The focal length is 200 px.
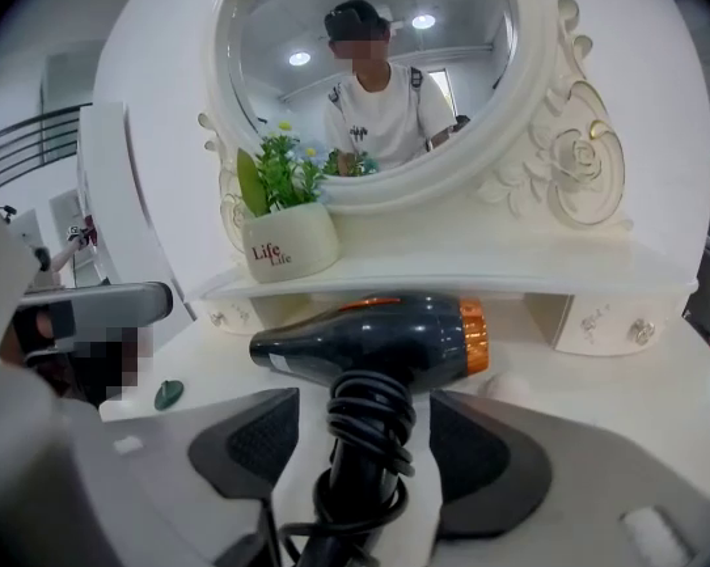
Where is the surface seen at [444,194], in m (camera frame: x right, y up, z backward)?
(0.108, 0.110, -0.218)

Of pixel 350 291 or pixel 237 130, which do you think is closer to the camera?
pixel 350 291

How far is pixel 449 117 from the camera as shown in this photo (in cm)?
18.7

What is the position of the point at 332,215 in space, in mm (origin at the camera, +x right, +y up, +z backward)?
(-33, 99, -278)

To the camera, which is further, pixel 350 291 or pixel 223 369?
pixel 223 369

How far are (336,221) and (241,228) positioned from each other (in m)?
0.129

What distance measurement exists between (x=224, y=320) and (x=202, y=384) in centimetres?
11.6

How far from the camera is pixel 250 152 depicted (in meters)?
0.265

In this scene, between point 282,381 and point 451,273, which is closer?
point 451,273

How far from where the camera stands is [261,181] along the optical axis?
225 mm

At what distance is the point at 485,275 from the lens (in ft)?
0.464

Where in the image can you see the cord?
(371, 411)

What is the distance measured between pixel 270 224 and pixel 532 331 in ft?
1.054

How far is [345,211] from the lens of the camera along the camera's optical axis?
0.880 feet

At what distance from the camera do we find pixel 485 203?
0.207 meters

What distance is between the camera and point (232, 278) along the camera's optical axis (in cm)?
31.0

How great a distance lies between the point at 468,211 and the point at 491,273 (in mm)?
116

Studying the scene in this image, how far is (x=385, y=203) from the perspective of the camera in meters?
0.246
